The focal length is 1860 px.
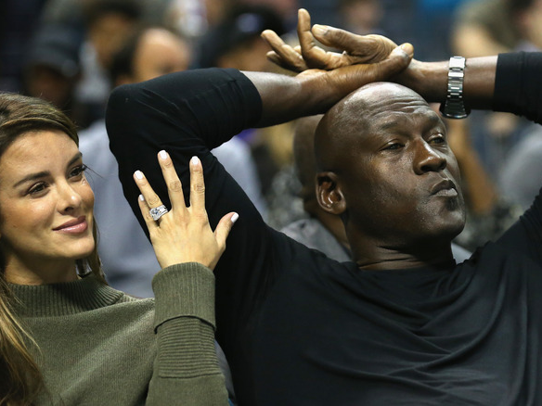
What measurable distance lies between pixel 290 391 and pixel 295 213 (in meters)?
2.85

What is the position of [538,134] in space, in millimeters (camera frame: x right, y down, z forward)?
(1263, -322, 8764)

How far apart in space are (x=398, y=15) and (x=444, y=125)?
8806mm

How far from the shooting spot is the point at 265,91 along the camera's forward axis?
14.9 ft

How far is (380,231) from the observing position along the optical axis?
15.1ft

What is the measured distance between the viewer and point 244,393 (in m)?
4.32

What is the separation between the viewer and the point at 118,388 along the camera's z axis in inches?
165

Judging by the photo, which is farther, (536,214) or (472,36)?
(472,36)

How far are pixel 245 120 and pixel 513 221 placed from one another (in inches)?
115

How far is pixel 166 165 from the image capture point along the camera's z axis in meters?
4.21

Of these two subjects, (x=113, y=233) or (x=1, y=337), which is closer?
(x=1, y=337)

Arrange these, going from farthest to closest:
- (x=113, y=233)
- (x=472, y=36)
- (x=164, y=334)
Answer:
(x=472, y=36) → (x=113, y=233) → (x=164, y=334)

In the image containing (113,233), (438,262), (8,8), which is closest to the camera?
(438,262)

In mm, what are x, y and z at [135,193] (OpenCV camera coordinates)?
(-317, -23, 4362)

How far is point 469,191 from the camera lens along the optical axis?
910 centimetres

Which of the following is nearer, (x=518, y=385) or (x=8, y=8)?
(x=518, y=385)

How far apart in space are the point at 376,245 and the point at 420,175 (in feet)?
0.99

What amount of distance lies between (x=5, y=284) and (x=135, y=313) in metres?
0.34

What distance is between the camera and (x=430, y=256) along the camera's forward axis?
467 centimetres

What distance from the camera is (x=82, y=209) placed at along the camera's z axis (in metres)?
4.34

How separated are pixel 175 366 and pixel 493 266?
106 centimetres

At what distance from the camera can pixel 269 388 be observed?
13.8 feet

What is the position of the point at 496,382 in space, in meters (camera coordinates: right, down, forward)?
(0.50, 0.39, 4.08)
